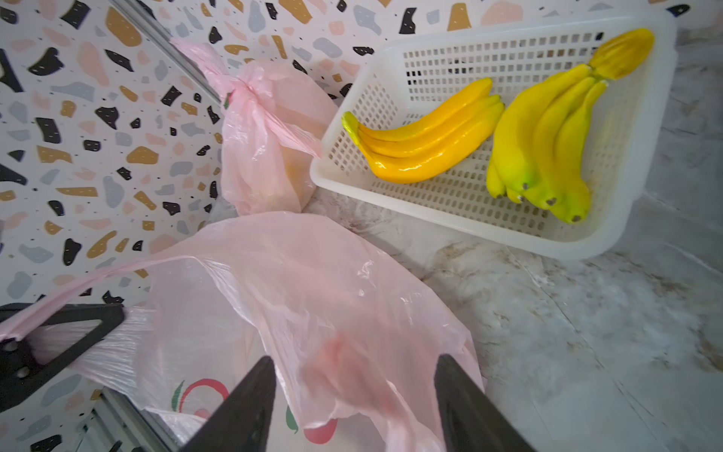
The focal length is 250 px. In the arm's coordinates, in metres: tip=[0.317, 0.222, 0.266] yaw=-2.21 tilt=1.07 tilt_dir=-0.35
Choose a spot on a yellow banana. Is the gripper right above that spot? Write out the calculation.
Yellow banana: pixel (478, 88)
Going straight down, the gripper lands at: (457, 380)
Error right in the picture ≈ 0.098 m
Error up in the picture ≈ 0.324 m
Picture right, in the arm's axes = (cos(yaw), sin(yaw)) = (cos(-2.21), sin(-2.21)) = (-0.597, -0.803)
Picture up, in the arm's axes = (-sin(yaw), cos(yaw)) = (0.803, -0.597)
Move = error right × picture right + error up × picture up = 0.098 × (-0.597, -0.803) + 0.324 × (0.803, -0.597) = (0.202, -0.272) m
New position = tip + move = (0.317, 0.222) + (0.202, -0.272) = (0.519, -0.050) m
Distance to move = √(0.202² + (-0.272)²) = 0.339 m
Lined up (within 0.02 m)? 0.339 ≥ 0.02, so no
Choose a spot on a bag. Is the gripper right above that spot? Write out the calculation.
Bag: pixel (279, 112)
Going straight down, the gripper lands at: (457, 380)
Error right in the picture ≈ -0.184 m
Error up in the picture ≈ 0.344 m
Picture right, in the arm's axes = (cos(yaw), sin(yaw)) = (cos(-2.21), sin(-2.21)) = (-0.597, -0.803)
Picture up, in the arm's axes = (-sin(yaw), cos(yaw)) = (0.803, -0.597)
Move = error right × picture right + error up × picture up = -0.184 × (-0.597, -0.803) + 0.344 × (0.803, -0.597) = (0.386, -0.058) m
New position = tip + move = (0.317, 0.222) + (0.386, -0.058) = (0.703, 0.164) m
Distance to move = √(0.386² + (-0.058)²) = 0.390 m
Lined up (within 0.02 m)? 0.390 ≥ 0.02, so no
